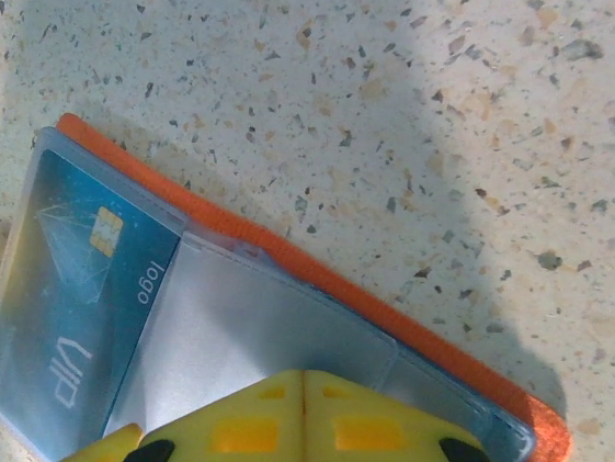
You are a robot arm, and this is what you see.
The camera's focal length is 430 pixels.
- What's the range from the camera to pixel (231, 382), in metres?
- Roughly 0.100 metres.
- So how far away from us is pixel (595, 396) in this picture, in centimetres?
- I'd say 7.7 centimetres.
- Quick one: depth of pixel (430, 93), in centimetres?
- About 8.5 centimetres from the camera.
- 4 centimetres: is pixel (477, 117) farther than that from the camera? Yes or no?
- Yes.
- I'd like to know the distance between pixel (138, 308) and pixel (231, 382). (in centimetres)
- Roughly 3.1 centimetres.
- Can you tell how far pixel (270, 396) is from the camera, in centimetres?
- Its depth is about 7.8 centimetres.
